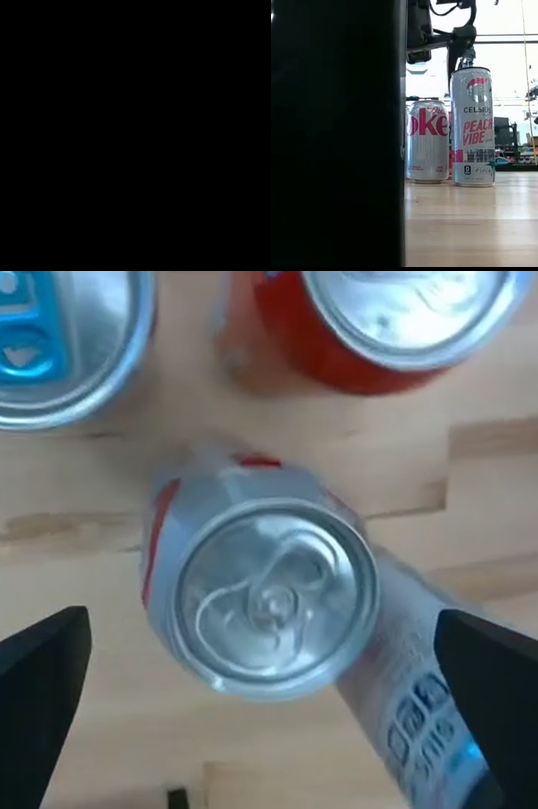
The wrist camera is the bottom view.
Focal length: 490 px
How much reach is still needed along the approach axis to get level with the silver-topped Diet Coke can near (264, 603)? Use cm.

About 1cm, forward only.

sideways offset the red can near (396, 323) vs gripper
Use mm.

About 27mm to the right, I think.

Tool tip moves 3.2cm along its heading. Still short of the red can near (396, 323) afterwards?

no

